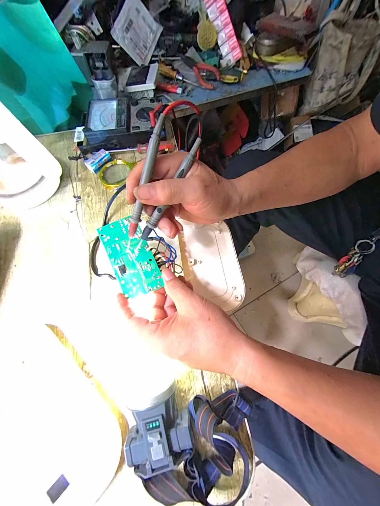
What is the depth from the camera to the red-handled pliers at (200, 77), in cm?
54.8
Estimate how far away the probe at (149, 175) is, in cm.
20.0
